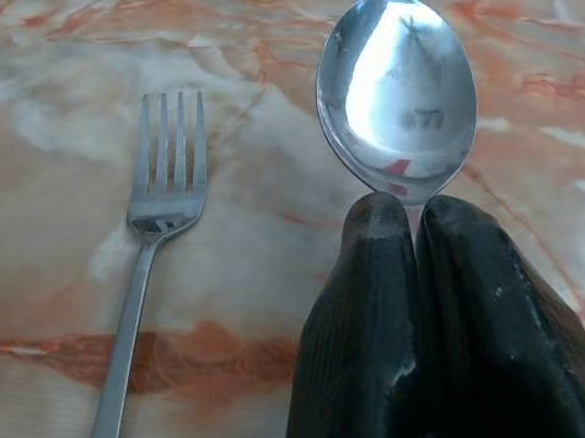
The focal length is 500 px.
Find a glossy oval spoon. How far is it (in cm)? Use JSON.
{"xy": [397, 93], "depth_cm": 12.6}
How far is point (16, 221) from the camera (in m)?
0.150
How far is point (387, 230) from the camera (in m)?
0.080
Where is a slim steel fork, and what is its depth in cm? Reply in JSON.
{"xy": [153, 221], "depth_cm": 14.9}
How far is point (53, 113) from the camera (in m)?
0.184
